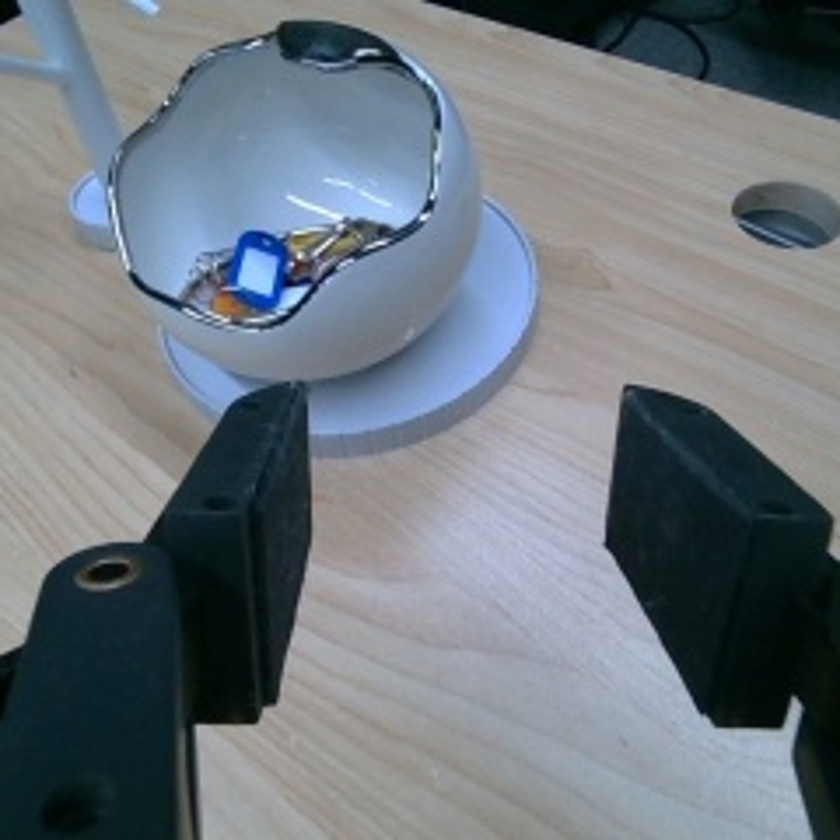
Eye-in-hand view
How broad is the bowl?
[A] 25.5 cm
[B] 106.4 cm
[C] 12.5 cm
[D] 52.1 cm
C
